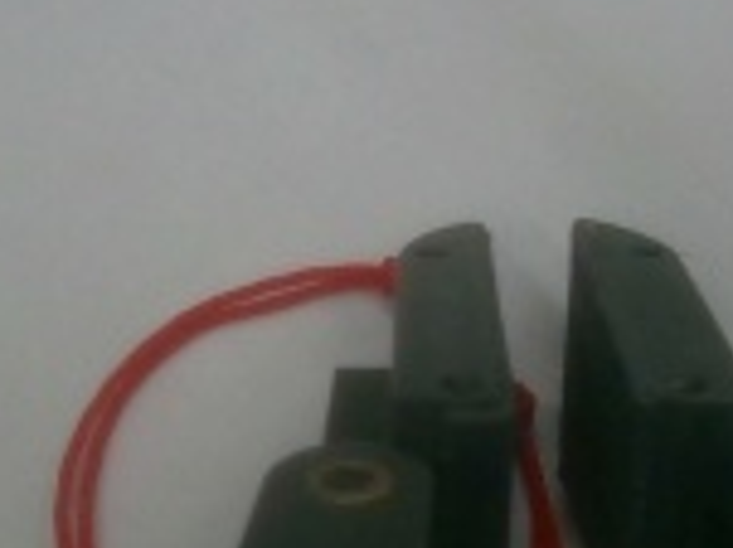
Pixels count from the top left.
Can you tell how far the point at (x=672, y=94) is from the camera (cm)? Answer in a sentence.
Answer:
The distance from the camera to the point at (x=672, y=94) is 12.8 cm.
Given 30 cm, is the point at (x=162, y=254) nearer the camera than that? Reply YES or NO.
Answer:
YES
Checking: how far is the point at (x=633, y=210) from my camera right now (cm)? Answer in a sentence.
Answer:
Relative to the camera, the point at (x=633, y=210) sits at a depth of 12.2 cm.
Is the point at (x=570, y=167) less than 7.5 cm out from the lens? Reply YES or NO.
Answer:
NO
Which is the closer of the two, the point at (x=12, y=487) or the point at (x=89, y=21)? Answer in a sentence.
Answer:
Of the point at (x=12, y=487) and the point at (x=89, y=21), nearest the camera position is the point at (x=12, y=487).
